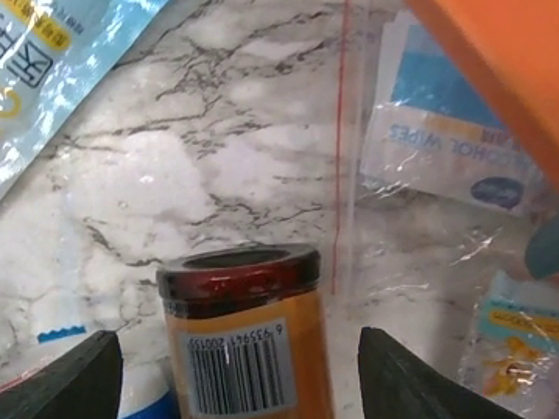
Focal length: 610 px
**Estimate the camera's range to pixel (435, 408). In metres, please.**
The depth is 0.091 metres.

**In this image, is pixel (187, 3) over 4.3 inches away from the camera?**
yes

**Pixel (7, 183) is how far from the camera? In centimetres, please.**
Estimated at 18.0 centimetres.

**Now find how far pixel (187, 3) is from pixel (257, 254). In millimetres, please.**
About 78 millimetres, straight-line.

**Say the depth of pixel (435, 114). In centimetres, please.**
17.9 centimetres, roughly.

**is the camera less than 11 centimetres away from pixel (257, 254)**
no

